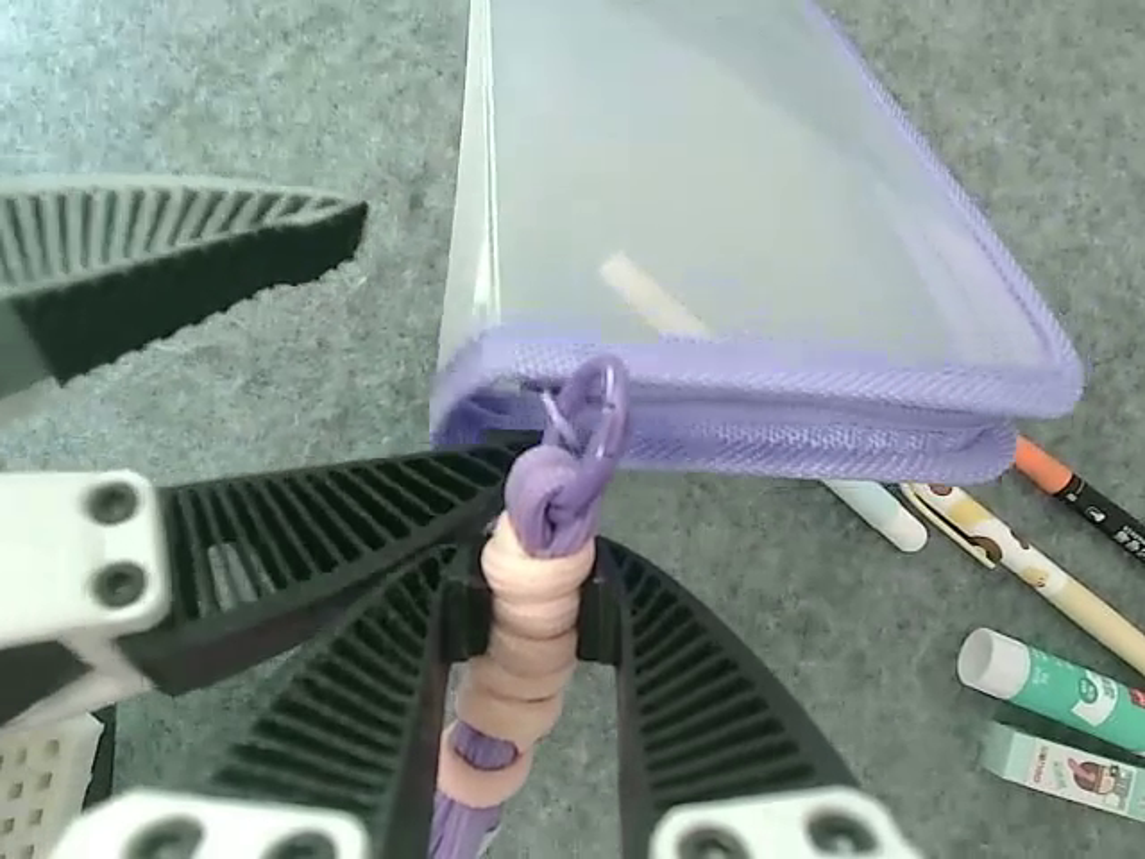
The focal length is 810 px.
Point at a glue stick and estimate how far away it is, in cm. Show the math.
Position in the image: (1043, 684)
Edge pixels: (1046, 716), (1068, 663)
Apparent span = √((1068 − 1046)² + (716 − 663)²) = 57 px
Actual span ≈ 1.9 cm
Depth = focal length × actual span ÷ apparent span = 810 × 1.9 ÷ 57 = 27.0 cm
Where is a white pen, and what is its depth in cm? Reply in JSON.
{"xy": [872, 501], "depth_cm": 27.9}
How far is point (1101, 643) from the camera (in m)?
0.282
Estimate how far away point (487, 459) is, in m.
0.166
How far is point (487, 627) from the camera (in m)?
0.123
